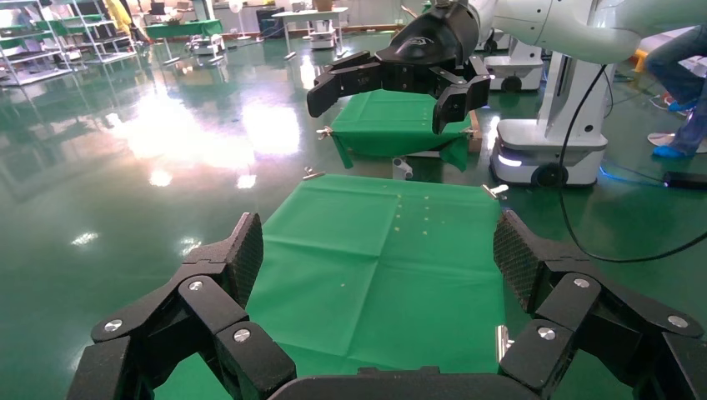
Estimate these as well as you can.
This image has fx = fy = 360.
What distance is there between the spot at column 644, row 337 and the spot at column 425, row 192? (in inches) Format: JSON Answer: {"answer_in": 41.1}
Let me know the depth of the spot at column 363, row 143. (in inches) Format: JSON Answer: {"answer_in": 69.5}
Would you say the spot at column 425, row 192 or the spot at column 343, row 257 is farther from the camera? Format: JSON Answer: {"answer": "spot at column 425, row 192"}
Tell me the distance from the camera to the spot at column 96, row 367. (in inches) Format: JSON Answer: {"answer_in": 3.2}
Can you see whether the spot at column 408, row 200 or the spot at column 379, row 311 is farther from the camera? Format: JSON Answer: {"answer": "spot at column 408, row 200"}
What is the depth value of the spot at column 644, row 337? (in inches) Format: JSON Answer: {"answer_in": 3.6}
